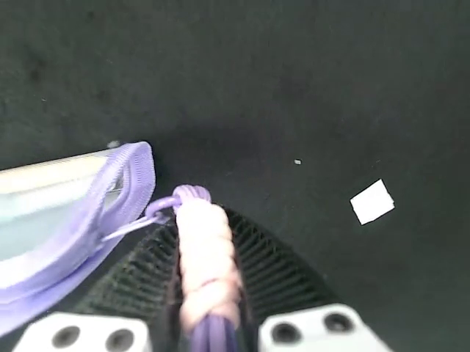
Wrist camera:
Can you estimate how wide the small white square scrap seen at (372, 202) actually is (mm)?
26 millimetres

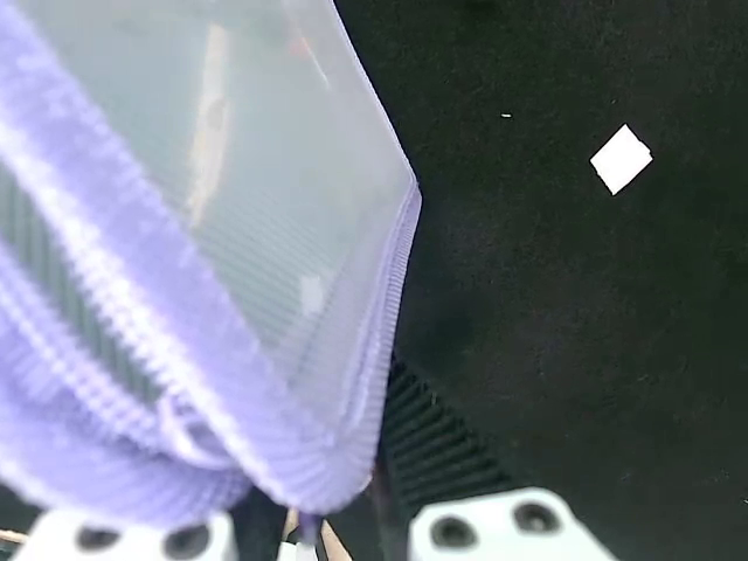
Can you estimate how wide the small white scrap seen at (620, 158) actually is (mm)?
25 millimetres

